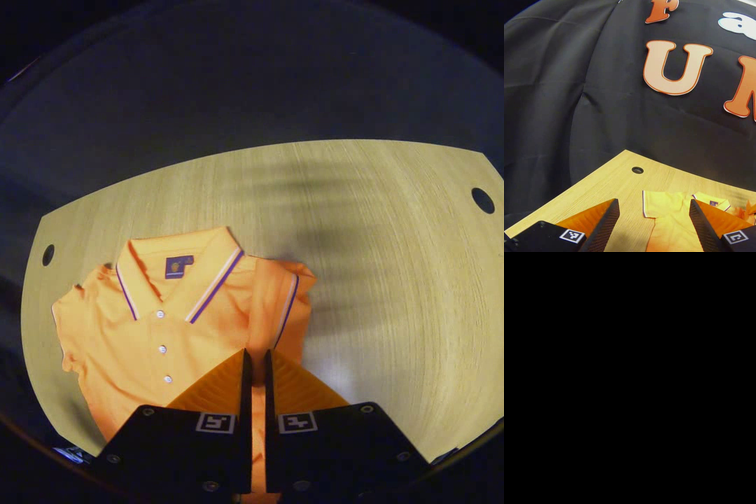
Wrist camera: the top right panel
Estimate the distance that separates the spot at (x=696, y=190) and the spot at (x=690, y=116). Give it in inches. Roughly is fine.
The 3D distance between the spot at (x=696, y=190) and the spot at (x=690, y=116) comes to 16 in.
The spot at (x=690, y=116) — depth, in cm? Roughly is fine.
The spot at (x=690, y=116) lies at roughly 63 cm from the camera.
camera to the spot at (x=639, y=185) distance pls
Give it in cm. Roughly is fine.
The distance between the lens and the spot at (x=639, y=185) is 54 cm.
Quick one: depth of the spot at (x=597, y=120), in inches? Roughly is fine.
The distance between the lens and the spot at (x=597, y=120) is 32 in.
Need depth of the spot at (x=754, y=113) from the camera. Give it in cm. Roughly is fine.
The spot at (x=754, y=113) appears at a camera distance of 45 cm.
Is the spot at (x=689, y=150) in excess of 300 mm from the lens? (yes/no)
yes
